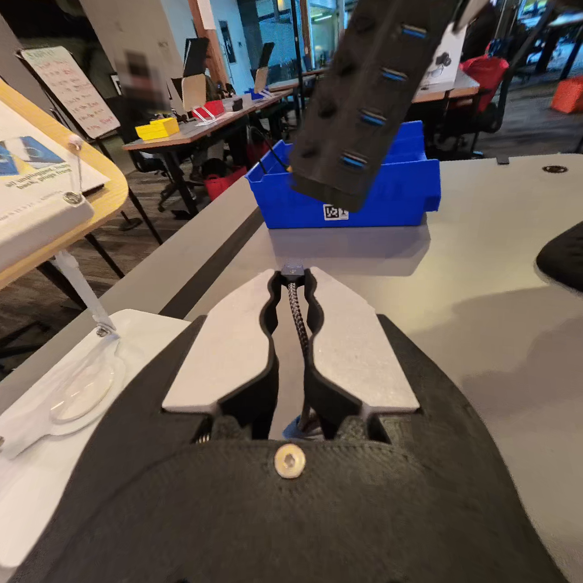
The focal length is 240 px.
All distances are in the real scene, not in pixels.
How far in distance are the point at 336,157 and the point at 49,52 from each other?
1693 millimetres

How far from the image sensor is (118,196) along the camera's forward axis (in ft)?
0.788

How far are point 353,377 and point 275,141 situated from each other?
4.172m

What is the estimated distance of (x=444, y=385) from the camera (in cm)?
6.8

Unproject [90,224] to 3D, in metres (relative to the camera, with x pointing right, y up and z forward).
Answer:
(-0.177, 0.059, 0.215)

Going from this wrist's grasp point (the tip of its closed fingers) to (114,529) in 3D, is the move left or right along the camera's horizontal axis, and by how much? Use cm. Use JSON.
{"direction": "left", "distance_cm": 3.0}

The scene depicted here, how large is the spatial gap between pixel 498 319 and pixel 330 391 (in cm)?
27.5

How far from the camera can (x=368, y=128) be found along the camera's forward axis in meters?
0.116

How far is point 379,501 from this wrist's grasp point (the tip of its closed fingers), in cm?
11.1

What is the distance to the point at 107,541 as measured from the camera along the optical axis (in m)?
0.040

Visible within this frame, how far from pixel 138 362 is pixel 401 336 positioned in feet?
0.999

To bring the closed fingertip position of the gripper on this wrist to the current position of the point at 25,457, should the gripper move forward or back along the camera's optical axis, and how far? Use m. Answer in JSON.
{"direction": "forward", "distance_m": 0.087}

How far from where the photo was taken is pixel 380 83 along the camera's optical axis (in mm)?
115

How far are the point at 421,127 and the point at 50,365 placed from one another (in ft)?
2.288

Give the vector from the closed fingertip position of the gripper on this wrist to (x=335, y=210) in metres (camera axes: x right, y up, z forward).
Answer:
(0.073, 0.123, 0.261)

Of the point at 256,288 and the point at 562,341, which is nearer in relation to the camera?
the point at 256,288

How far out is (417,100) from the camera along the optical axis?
1286mm

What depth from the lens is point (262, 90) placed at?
311.2 cm

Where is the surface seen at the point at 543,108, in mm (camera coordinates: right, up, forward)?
(3280, 2379, 3181)

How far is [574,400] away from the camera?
0.191 m

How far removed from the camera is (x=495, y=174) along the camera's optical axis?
472 millimetres

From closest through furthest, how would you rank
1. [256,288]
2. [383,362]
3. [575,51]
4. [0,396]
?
[383,362], [256,288], [0,396], [575,51]

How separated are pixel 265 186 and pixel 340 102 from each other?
0.978ft

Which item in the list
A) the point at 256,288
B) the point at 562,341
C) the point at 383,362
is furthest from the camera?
the point at 562,341

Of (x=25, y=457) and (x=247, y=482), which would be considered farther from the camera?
(x=25, y=457)

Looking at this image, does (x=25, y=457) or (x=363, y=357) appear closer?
(x=363, y=357)

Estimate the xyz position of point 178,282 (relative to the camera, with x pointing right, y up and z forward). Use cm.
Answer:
(-18.2, 1.5, 39.5)
